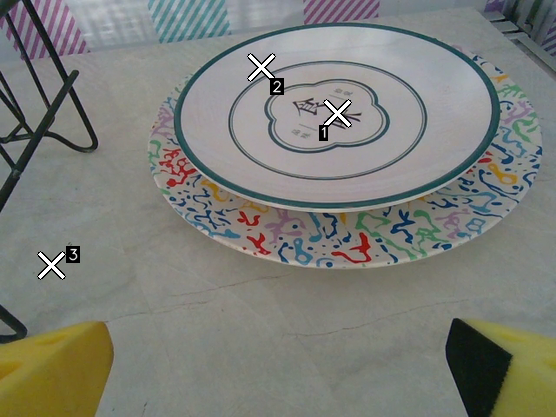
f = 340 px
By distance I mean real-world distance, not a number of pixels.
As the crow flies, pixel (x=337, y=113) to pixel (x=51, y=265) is 8.1 inches.
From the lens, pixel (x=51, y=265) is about 7.9 inches away.
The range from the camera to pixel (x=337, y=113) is 9.3 inches.
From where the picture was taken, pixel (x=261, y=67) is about 10.7 inches away.
